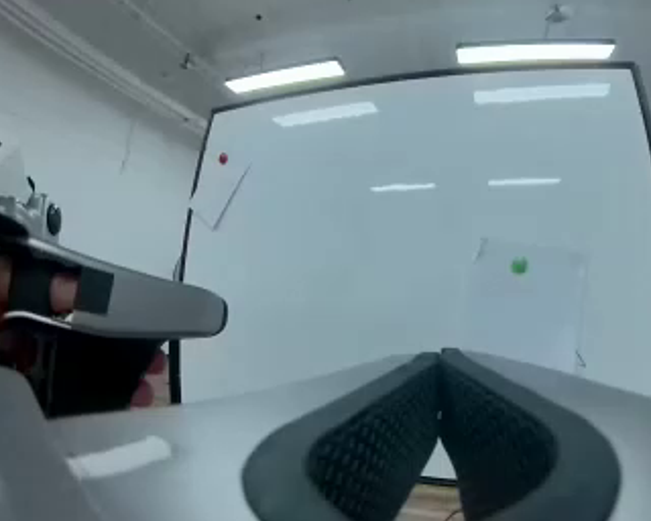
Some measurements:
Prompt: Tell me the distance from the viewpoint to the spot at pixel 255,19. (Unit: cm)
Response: 261.4 centimetres.

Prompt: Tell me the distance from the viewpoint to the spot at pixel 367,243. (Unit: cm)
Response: 61.3 centimetres.

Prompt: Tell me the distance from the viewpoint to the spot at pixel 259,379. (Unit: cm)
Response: 73.1 centimetres.

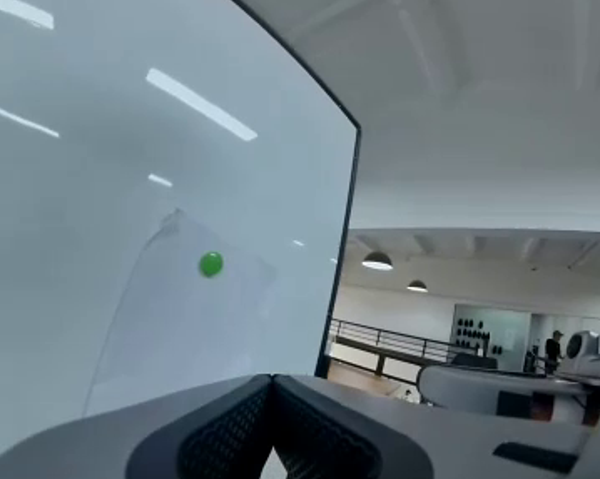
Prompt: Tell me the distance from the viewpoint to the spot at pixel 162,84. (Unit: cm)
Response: 24.9 centimetres.

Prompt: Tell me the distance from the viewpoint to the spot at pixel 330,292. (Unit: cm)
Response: 50.1 centimetres.

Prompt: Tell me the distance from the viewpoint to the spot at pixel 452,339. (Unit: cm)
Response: 610.5 centimetres.

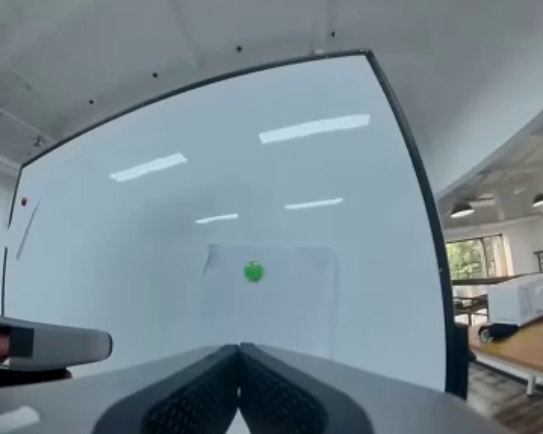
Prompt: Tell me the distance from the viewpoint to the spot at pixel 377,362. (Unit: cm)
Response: 28.5 centimetres.

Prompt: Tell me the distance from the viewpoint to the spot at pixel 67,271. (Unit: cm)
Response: 39.6 centimetres.

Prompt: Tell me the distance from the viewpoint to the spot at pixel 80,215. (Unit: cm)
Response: 42.7 centimetres.

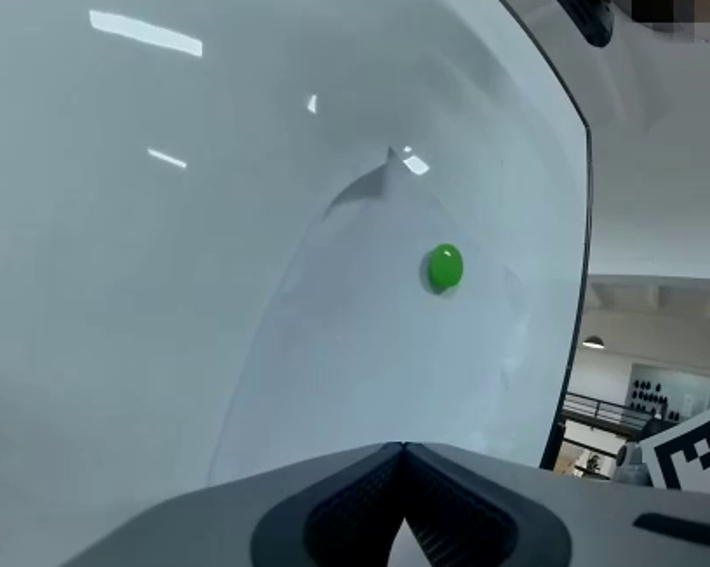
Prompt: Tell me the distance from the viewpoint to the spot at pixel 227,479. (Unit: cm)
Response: 11.0 centimetres.

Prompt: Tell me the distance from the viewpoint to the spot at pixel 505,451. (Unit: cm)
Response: 21.4 centimetres.

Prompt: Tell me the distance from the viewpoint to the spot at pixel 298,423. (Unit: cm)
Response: 12.8 centimetres.

